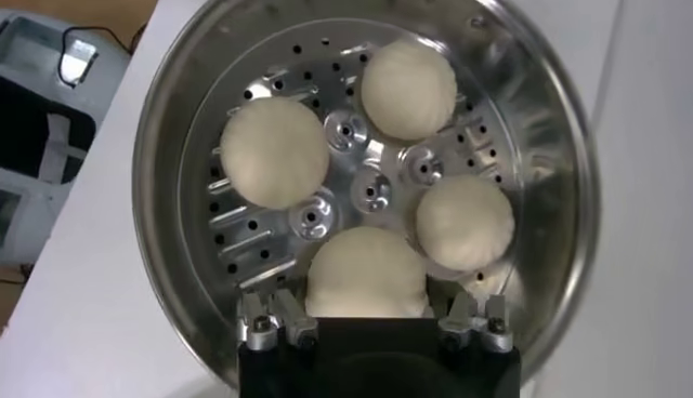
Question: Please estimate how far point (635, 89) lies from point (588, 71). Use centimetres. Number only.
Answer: 7

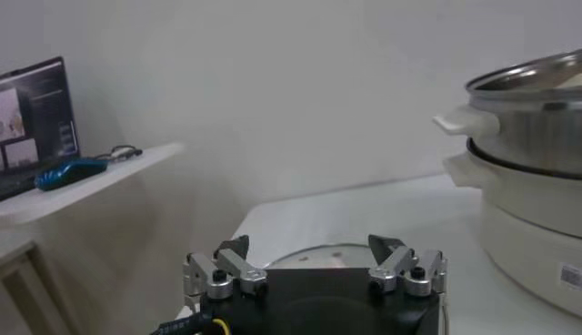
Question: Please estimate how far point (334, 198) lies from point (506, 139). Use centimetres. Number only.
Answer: 43

